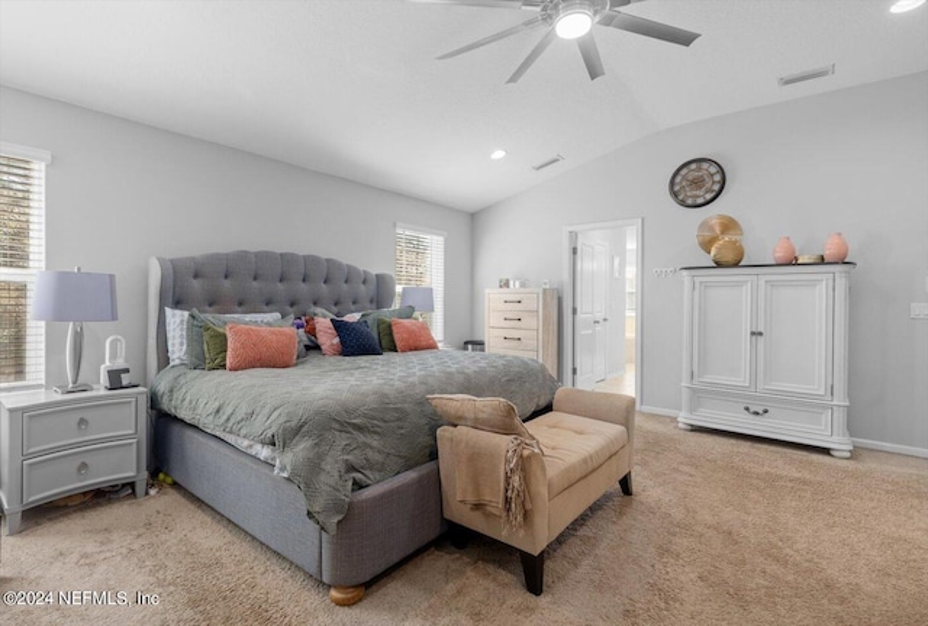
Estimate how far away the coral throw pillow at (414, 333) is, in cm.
361.9
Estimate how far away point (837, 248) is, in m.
3.414
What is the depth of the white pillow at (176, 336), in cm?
296.7
